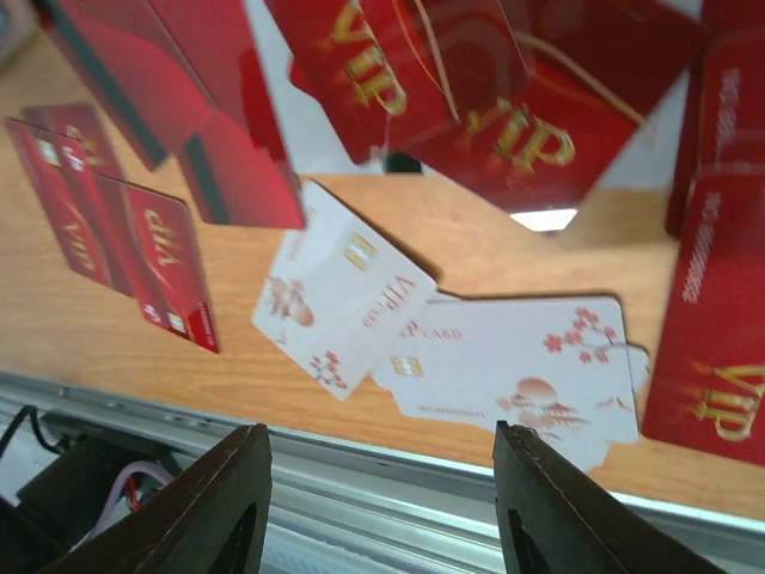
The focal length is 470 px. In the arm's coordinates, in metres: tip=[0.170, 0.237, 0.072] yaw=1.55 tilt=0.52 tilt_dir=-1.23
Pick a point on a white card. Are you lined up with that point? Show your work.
White card: at (341, 293)
Going straight down, the gripper lands at: (484, 286)
Offset right in the picture ≈ -0.050 m
Offset up in the picture ≈ -0.019 m
Picture right, in the arm's axes = (cos(yaw), sin(yaw)) = (cos(1.55), sin(1.55)) = (0.021, 1.000)
Picture up, in the arm's axes = (-sin(yaw), cos(yaw)) = (-1.000, 0.021)
Move = offset right · picture right + offset up · picture up = -0.050 · (0.021, 1.000) + (-0.019) · (-1.000, 0.021) = (0.018, -0.050) m
Goal = tip + move = (0.170, 0.237) + (0.018, -0.050) = (0.188, 0.187) m
Distance to move = √(0.018² + (-0.050)²) = 0.053 m
Lined up (within 0.02 m)? 0.053 ≥ 0.02, so no
